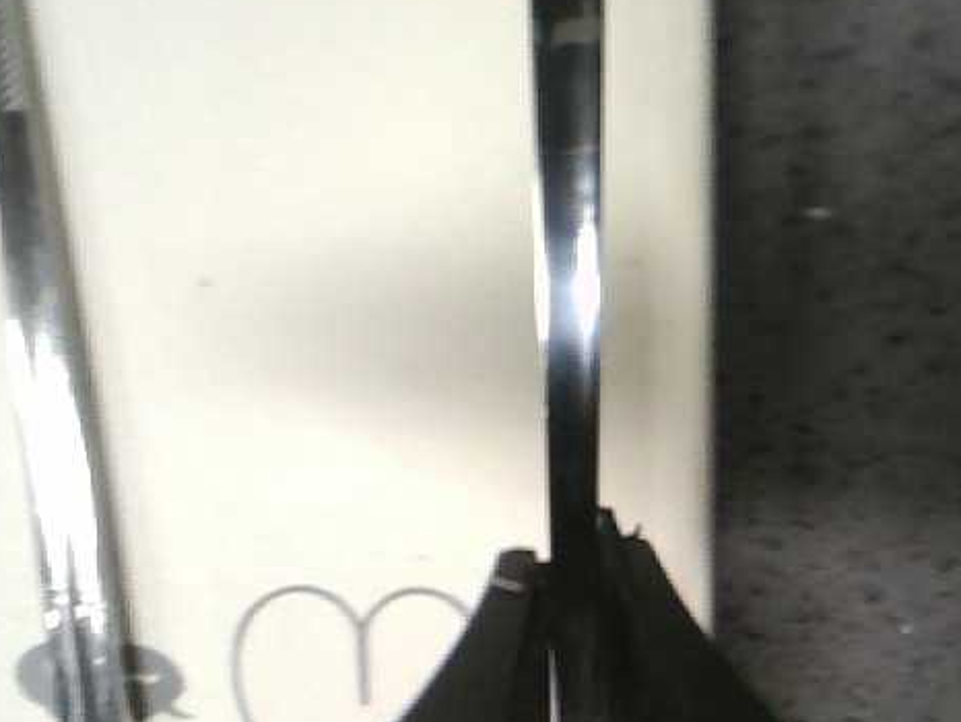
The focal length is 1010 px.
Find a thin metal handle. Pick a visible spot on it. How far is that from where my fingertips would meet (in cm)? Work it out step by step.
Where the fingertips would meet: pixel (586, 624), depth ≈ 11.7 cm
Thin metal handle: pixel (46, 349), depth ≈ 18.2 cm
Ahead = object depth − fingertip depth = 18.2 − 11.7 = 6.5 cm
Right of the fingertips ≈ -9.5 cm
Down from the fingertips ≈ -3.1 cm
Straight-line distance = √(ahead² + right² + down²) = √(6.5² + (-9.5)² + (-3.1)²) = 11.9 cm
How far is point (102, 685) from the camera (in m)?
0.193
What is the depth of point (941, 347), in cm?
17.3
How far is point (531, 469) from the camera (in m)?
0.180
